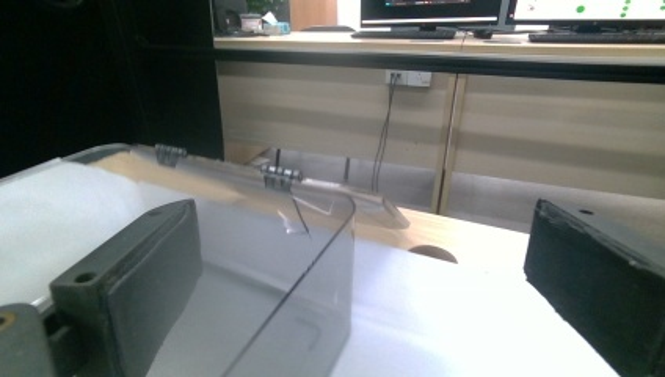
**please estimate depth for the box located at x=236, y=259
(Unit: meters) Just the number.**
0.294

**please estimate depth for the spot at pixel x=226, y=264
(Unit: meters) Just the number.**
0.293

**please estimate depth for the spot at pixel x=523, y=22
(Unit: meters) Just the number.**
1.337

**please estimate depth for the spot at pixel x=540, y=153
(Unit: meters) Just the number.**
1.249

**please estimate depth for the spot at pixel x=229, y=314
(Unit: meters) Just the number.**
0.246

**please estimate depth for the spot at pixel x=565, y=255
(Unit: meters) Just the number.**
0.077

